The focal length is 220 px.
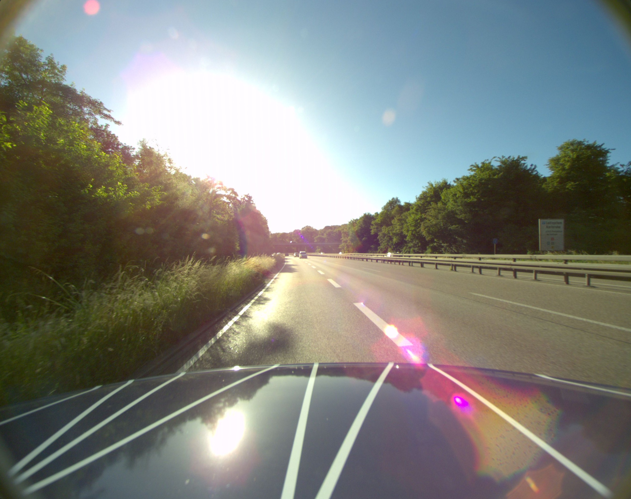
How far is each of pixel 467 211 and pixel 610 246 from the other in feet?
42.8

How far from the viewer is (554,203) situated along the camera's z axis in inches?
1175

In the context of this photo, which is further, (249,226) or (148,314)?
(249,226)

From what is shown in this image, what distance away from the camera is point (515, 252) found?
2735 centimetres

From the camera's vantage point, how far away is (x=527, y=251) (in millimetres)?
25817

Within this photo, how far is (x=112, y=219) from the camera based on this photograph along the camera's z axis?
7859 millimetres

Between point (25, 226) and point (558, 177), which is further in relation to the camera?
point (558, 177)

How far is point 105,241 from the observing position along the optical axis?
755cm

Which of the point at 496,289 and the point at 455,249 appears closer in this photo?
the point at 496,289

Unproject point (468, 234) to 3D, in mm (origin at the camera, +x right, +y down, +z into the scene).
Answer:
(22022, -2474, 32066)

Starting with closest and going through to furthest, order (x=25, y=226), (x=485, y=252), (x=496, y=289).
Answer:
(x=25, y=226), (x=496, y=289), (x=485, y=252)

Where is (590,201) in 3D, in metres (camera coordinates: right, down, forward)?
(34.77, -6.46, 28.18)

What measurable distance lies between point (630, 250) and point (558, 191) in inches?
498

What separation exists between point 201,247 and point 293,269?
9013 mm

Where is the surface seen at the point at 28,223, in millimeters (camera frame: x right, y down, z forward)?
(-7375, -726, 5678)

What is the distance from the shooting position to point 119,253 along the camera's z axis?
8175 millimetres

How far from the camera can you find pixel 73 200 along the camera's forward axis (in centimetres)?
673

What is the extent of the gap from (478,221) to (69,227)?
3695 centimetres

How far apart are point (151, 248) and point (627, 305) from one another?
53.4 ft

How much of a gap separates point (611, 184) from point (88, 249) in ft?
152

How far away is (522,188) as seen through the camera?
28.5 meters

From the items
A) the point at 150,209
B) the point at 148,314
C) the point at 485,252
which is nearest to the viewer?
the point at 148,314

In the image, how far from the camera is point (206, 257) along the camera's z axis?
14.8 metres
